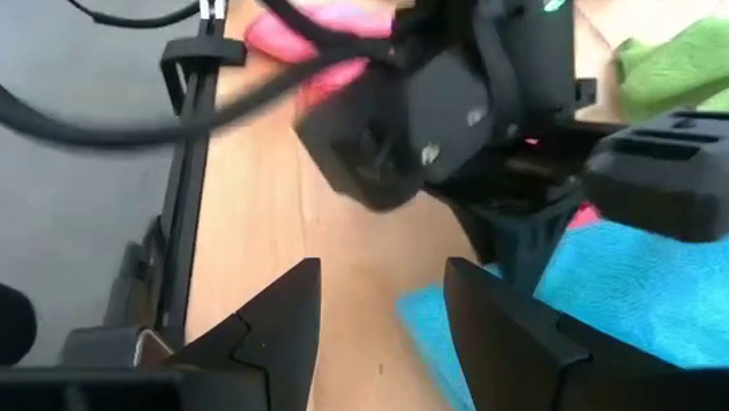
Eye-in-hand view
Q1. From where this photo was taken, how far away is point (35, 64)?
a. 0.883 m
b. 3.691 m
c. 1.422 m
d. 2.291 m
A1. c

Q2. Can you tell if point (333, 233) is closer to the camera than point (51, 220)?
a. Yes
b. No
A2. a

Q3. I'd like the distance from the camera to point (244, 321).
a. 0.045 m
b. 0.070 m
A3. b

Q4. Of point (457, 99) and point (708, 349), which sits deeper in the scene?
a. point (457, 99)
b. point (708, 349)
A4. b

Q5. How far is point (353, 154) from where the picture was taken?
a. 0.137 m
b. 0.296 m
A5. a

Q6. Find the distance between point (51, 220) and point (244, 321).
a. 1.294 m
b. 0.696 m
A6. a

